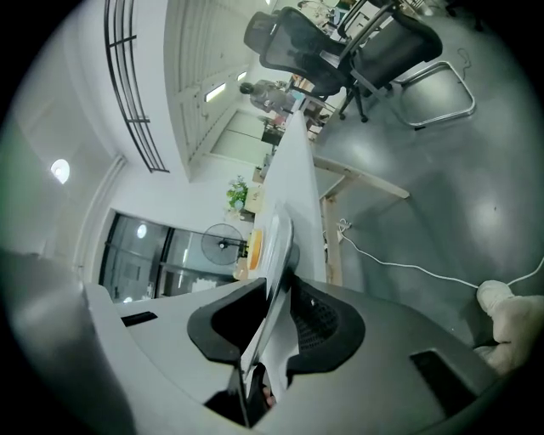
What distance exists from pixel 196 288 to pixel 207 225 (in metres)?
1.432

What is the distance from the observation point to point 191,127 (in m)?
2.358

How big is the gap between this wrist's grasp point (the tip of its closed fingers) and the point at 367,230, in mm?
888

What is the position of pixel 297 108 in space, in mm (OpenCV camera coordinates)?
(255, -1503, 1450)

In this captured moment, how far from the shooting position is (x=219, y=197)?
118.87 inches

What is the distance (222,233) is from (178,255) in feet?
3.801

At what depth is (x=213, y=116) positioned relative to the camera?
317.8 cm

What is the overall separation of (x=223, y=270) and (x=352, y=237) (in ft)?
9.030

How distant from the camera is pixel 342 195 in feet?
3.495

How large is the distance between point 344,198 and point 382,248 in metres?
0.543

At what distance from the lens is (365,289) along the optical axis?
64.9 centimetres

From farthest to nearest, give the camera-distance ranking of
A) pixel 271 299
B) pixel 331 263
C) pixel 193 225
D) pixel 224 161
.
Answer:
pixel 224 161, pixel 193 225, pixel 331 263, pixel 271 299

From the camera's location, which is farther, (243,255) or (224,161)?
(224,161)

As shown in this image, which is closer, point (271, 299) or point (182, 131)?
point (271, 299)

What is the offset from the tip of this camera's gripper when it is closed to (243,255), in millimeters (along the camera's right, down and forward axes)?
(-809, 817, 2702)

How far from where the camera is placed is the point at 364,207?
2.710 feet

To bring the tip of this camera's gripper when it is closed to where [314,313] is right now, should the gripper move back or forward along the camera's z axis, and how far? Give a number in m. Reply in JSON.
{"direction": "back", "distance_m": 0.035}

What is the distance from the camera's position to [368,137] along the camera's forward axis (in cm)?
84.8

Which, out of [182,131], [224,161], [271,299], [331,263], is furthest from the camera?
[224,161]

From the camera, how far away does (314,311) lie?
73mm

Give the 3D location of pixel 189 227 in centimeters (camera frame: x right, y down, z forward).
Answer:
(-203.7, 22.7, 255.2)

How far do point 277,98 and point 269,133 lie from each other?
218.7cm

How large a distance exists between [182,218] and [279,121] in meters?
4.277

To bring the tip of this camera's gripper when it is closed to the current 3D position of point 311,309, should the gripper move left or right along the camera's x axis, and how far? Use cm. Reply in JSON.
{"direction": "right", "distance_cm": 2.9}

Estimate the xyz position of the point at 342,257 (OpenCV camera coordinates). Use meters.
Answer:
(0.487, 0.310, 0.919)

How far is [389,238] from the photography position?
0.601 metres

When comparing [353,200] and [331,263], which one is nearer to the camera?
[331,263]
